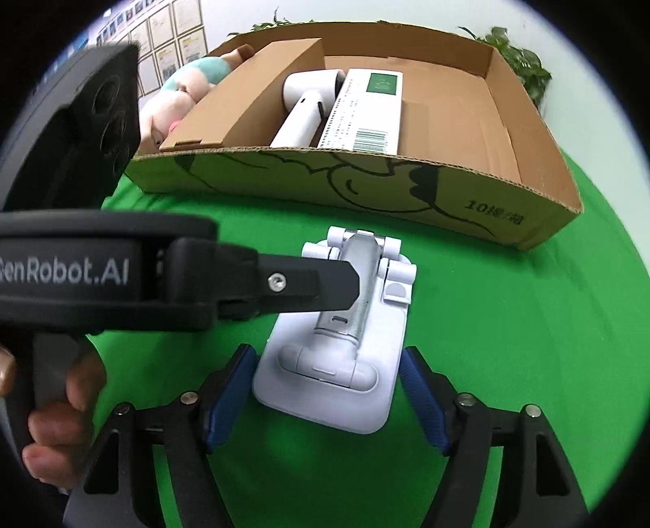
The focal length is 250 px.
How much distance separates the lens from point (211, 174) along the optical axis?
0.177 meters

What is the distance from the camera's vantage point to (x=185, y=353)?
0.136 m

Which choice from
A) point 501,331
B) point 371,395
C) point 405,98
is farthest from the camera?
point 405,98

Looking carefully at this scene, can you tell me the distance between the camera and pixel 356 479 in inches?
3.89

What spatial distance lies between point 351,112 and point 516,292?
20.5cm

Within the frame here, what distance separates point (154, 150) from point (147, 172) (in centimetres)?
2.5

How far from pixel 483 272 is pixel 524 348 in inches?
2.48

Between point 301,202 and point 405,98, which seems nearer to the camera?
point 301,202

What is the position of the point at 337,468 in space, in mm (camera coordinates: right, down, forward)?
(5, 105, 103)

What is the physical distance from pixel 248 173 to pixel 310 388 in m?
0.151

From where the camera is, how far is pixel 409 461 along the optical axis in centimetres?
10.2

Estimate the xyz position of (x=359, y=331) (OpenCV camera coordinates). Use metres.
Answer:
(0.015, 0.028, 0.117)

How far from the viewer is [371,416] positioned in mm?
103

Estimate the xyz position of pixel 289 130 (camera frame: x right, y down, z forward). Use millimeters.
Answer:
(-32, -119, 177)

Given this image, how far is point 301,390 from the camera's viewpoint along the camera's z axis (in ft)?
0.357

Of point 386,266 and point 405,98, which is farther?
point 405,98

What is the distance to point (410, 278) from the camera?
13.7 centimetres

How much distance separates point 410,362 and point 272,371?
6.5 cm

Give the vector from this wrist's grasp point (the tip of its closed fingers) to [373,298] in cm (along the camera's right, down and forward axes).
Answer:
(2.4, -2.3, 0.4)

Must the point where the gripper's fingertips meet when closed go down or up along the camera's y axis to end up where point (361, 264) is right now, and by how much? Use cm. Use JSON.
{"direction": "up", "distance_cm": 4.2}

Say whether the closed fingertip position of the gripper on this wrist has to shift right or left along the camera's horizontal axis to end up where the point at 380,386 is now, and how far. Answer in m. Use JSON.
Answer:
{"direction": "right", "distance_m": 0.024}

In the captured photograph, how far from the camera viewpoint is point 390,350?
118 mm

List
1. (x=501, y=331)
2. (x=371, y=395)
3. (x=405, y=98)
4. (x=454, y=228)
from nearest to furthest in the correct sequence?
1. (x=371, y=395)
2. (x=501, y=331)
3. (x=454, y=228)
4. (x=405, y=98)

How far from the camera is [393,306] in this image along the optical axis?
0.131 m

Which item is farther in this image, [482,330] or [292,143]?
[292,143]

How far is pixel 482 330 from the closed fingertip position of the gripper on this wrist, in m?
0.095

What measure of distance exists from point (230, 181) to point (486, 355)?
22.5 cm
